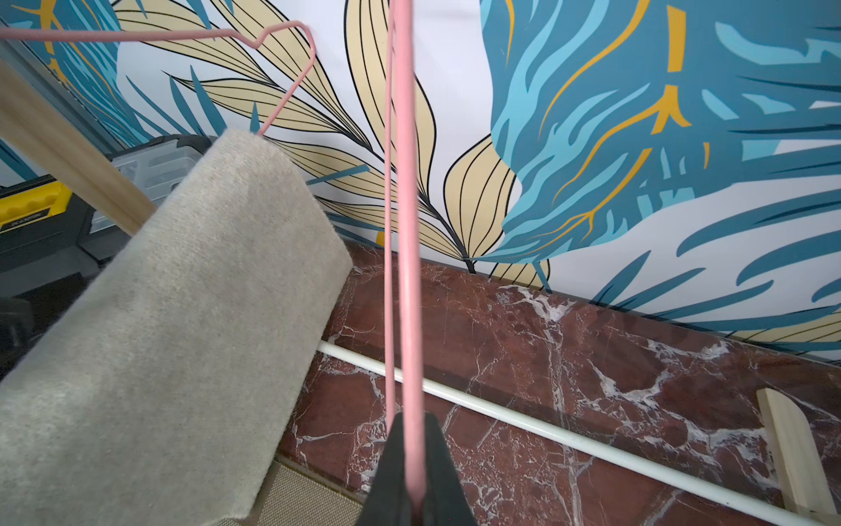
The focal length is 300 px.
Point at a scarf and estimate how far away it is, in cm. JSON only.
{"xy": [182, 318], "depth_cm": 20.7}
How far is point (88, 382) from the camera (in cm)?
17.0
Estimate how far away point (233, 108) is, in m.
0.381
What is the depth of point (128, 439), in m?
0.189
